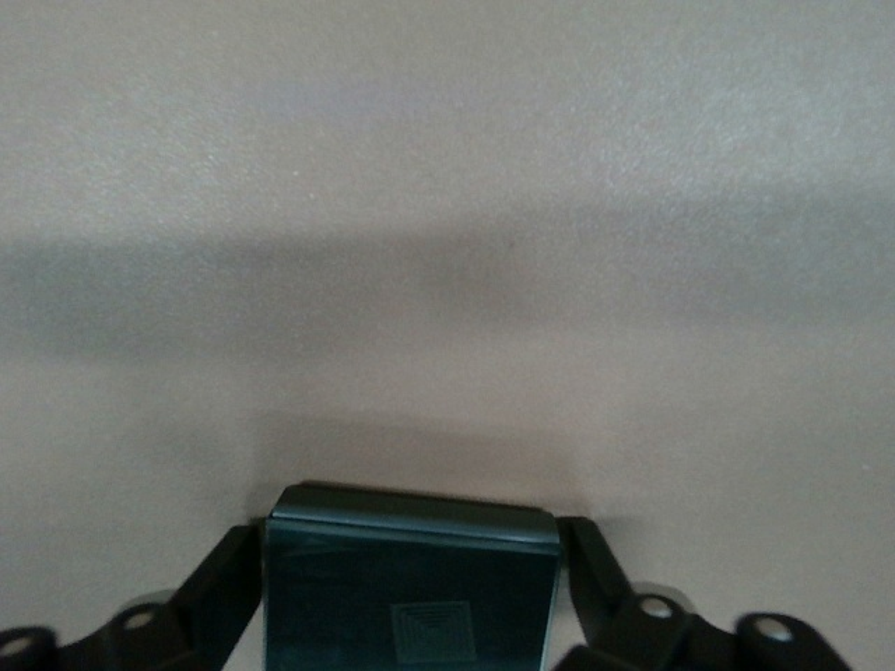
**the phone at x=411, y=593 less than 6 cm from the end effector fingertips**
yes

